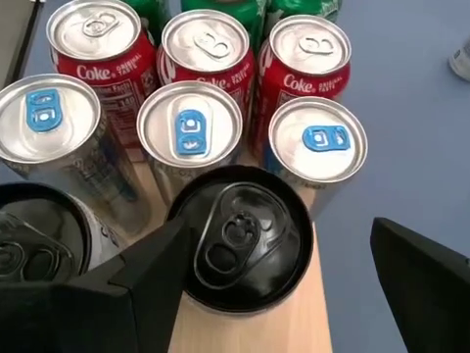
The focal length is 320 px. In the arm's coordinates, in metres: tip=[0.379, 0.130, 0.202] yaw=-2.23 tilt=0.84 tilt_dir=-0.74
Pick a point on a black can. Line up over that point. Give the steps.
Black can: pixel (239, 238)
Going straight down, the gripper lands at: (278, 244)
Gap right in the picture ≈ -0.015 m
Gap up in the picture ≈ 0.002 m
Picture right, in the arm's axes = (cos(yaw), sin(yaw)) = (cos(-2.23), sin(-2.23)) = (-0.612, -0.790)
Picture up, in the arm's axes = (-sin(yaw), cos(yaw)) = (0.790, -0.612)
Move = gap right · picture right + gap up · picture up = -0.015 · (-0.612, -0.790) + 0.002 · (0.790, -0.612) = (0.011, 0.011) m
Goal = tip + move = (0.379, 0.130) + (0.011, 0.011) = (0.390, 0.141) m
Length of the move = √(0.011² + 0.011²) = 0.016 m
Lined up to begin with (within 0.02 m)? 0.016 < 0.02, so yes
